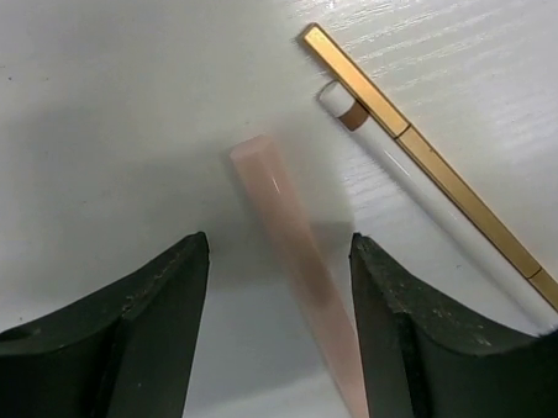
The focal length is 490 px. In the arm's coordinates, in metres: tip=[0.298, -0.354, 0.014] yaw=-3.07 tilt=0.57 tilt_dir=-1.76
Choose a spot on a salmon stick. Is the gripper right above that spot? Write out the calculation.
Salmon stick: at (296, 257)
Spot straight below the gripper: (276, 238)
Gap right in the picture ≈ 0.007 m
Gap up in the picture ≈ -0.006 m
Picture right, in the arm's axes = (cos(yaw), sin(yaw)) = (cos(-3.07), sin(-3.07)) = (-0.997, -0.072)
Picture up, in the arm's axes = (-sin(yaw), cos(yaw)) = (0.072, -0.997)
Move = gap right × picture right + gap up × picture up = 0.007 × (-0.997, -0.072) + (-0.006) × (0.072, -0.997) = (-0.007, 0.005) m
New position = tip + move = (0.298, -0.354) + (-0.007, 0.005) = (0.291, -0.349) m
Length of the move = √((-0.007)² + 0.005²) = 0.009 m
Lined up (within 0.02 m)? 0.009 < 0.02, so yes
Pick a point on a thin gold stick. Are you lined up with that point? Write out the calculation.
Thin gold stick: at (431, 163)
Spot straight below the gripper: (276, 238)
Gap right in the picture ≈ 0.046 m
Gap up in the picture ≈ 0.025 m
Picture right, in the arm's axes = (cos(yaw), sin(yaw)) = (cos(-3.07), sin(-3.07)) = (-0.997, -0.072)
Picture up, in the arm's axes = (-sin(yaw), cos(yaw)) = (0.072, -0.997)
Move = gap right × picture right + gap up × picture up = 0.046 × (-0.997, -0.072) + 0.025 × (0.072, -0.997) = (-0.044, -0.028) m
New position = tip + move = (0.298, -0.354) + (-0.044, -0.028) = (0.254, -0.382) m
Length of the move = √((-0.044)² + (-0.028)²) = 0.052 m
Lined up (within 0.02 m)? 0.052 ≥ 0.02, so no
